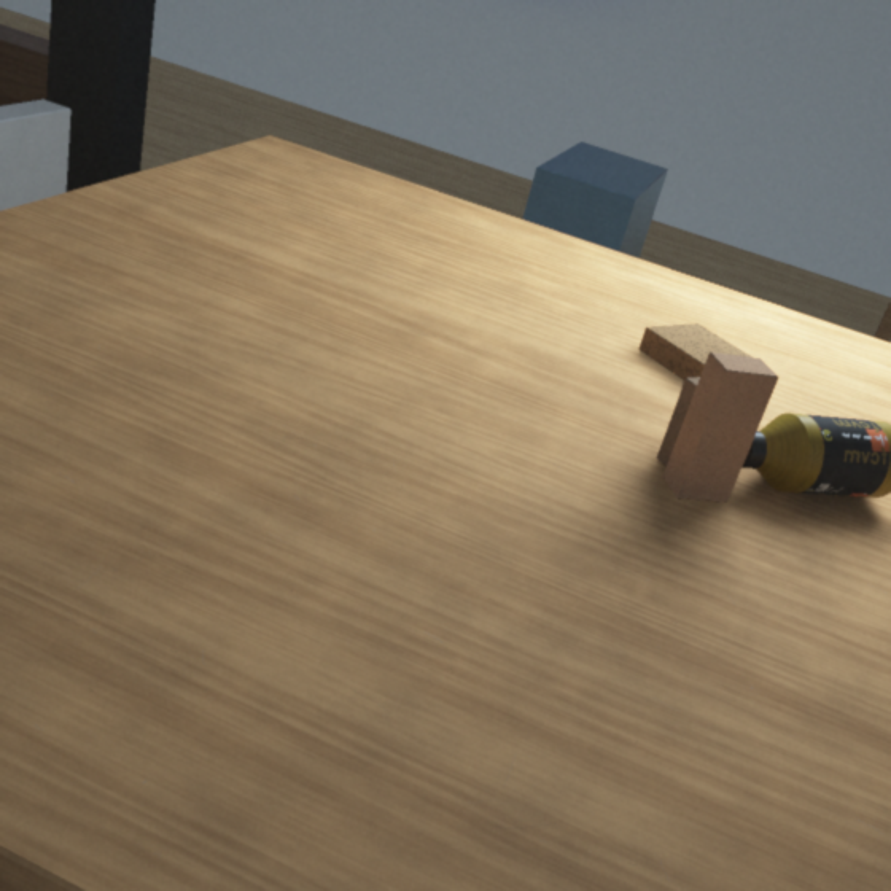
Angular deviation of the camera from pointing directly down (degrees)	62
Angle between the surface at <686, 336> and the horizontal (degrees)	0
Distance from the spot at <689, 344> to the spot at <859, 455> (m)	0.242
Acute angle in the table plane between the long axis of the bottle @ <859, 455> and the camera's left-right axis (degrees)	14
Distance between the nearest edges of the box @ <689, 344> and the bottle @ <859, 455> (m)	0.139
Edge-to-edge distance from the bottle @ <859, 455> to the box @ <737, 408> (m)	0.015
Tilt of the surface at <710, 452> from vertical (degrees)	0
